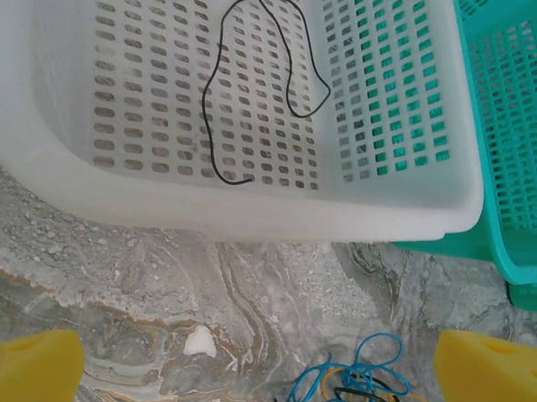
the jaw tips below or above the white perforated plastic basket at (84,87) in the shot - Below
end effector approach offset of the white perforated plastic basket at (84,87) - 13.3 cm
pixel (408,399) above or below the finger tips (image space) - Below
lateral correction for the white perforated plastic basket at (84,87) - Left
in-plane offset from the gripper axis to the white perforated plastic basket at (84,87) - 9.4 cm to the left / 5.3 cm up
